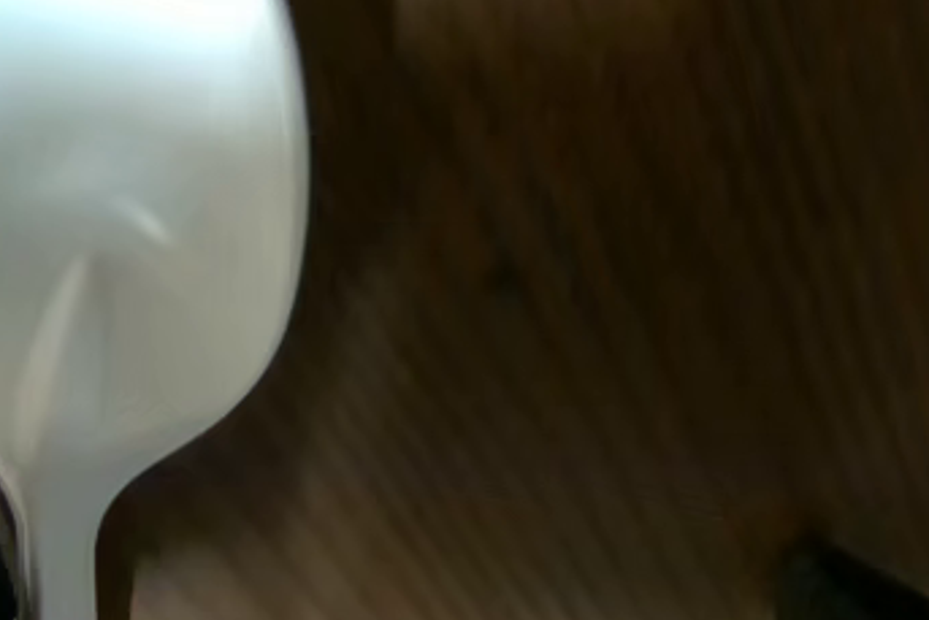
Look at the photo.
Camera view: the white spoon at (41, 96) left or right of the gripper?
Looks like left.
